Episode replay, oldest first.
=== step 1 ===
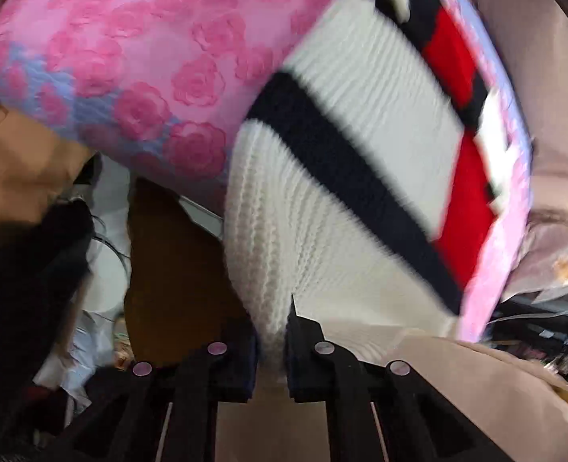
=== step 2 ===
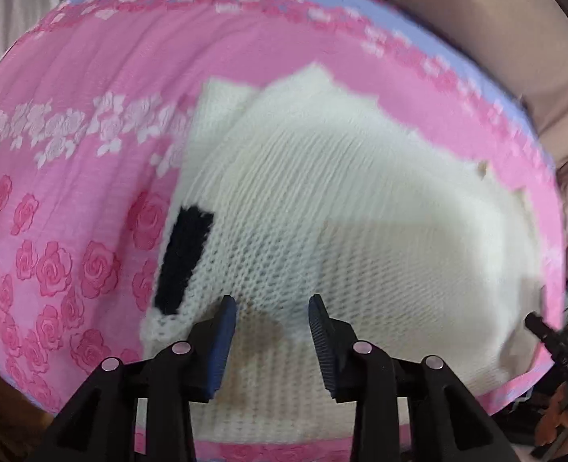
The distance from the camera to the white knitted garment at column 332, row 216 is 142 mm.
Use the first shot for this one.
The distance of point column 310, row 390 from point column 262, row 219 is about 58 mm.
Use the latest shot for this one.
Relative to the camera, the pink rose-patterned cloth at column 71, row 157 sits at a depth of 125 mm.
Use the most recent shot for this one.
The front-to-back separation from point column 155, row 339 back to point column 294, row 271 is 32 mm.
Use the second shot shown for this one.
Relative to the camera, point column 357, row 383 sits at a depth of 63 mm.
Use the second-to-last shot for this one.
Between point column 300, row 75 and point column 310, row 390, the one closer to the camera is point column 310, row 390.
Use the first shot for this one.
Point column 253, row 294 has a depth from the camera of 86 mm.
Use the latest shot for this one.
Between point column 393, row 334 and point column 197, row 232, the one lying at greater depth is point column 393, row 334.
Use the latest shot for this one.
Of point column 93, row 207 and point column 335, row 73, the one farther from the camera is point column 335, row 73.
